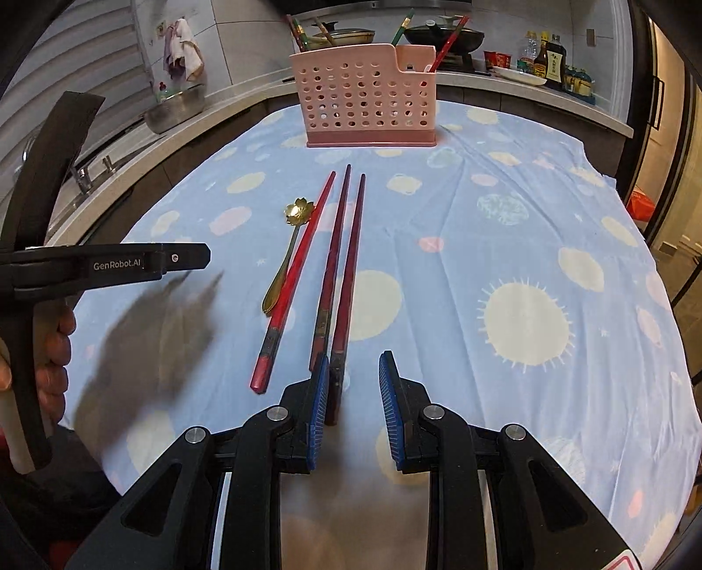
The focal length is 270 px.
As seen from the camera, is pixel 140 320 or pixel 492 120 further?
pixel 492 120

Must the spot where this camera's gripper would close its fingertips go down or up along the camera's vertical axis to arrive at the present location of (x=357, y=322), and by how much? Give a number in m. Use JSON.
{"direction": "up", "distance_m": 0.020}

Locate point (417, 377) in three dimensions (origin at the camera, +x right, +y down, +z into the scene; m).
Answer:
(0.034, 0.043, 0.134)

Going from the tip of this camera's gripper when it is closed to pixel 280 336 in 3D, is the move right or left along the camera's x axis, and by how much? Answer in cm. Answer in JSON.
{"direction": "left", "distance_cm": 4.5}

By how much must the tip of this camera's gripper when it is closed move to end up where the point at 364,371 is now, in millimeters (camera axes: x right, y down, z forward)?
(5, 4, 11)

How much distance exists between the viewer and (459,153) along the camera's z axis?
292 mm

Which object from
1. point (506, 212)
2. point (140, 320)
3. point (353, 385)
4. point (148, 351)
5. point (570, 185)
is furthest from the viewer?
point (570, 185)

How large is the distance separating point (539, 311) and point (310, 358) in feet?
0.476

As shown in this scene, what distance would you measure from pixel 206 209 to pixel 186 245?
0.150 metres

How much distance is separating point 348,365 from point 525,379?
9.9 centimetres

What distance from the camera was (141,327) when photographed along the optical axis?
0.177m

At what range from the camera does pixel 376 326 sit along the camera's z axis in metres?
0.156

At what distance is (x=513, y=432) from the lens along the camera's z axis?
0.212 feet

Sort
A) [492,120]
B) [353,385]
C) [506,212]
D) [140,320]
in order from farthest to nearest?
[492,120] > [506,212] > [140,320] > [353,385]

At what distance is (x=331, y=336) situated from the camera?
0.508ft

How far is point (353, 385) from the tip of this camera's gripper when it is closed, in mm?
12

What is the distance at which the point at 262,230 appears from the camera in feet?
0.756

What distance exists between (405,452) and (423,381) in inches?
2.70

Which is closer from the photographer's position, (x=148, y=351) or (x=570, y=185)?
(x=148, y=351)

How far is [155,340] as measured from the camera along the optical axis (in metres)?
0.167

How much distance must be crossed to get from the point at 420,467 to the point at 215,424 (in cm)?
11.6

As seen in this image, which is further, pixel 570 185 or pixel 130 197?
pixel 130 197

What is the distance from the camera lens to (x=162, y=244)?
0.134 meters

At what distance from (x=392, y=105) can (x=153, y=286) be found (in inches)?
13.47

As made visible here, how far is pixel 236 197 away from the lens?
11.01 inches

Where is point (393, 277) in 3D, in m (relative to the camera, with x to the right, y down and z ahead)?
(0.027, -0.012, 0.178)

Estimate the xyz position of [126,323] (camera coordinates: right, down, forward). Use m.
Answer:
(-0.204, 0.026, 0.182)
